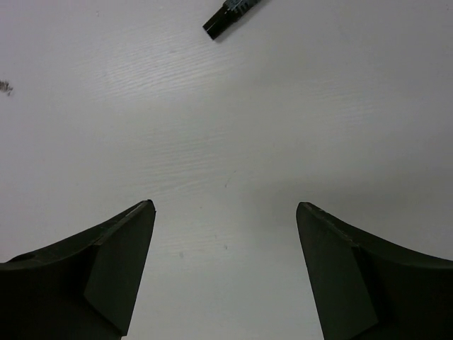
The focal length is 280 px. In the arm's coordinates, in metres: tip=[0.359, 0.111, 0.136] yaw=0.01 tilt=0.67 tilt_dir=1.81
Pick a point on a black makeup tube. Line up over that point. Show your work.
Black makeup tube: at (231, 10)
Spot straight below the gripper: (249, 163)
Offset right in the picture ≈ -0.015 m
Offset up in the picture ≈ 0.133 m
Picture right, in the arm's axes = (cos(yaw), sin(yaw)) = (cos(0.01), sin(0.01)) = (1.000, 0.010)
Picture up, in the arm's axes = (-sin(yaw), cos(yaw)) = (-0.010, 1.000)
Move = offset right × picture right + offset up × picture up = -0.015 × (1.000, 0.010) + 0.133 × (-0.010, 1.000) = (-0.016, 0.133) m
Target = tip + move = (0.359, 0.111) + (-0.016, 0.133) = (0.343, 0.244) m
Distance to move = √((-0.016)² + 0.133²) = 0.134 m
Lined up before moving (within 0.02 m)? 0.134 ≥ 0.02, so no
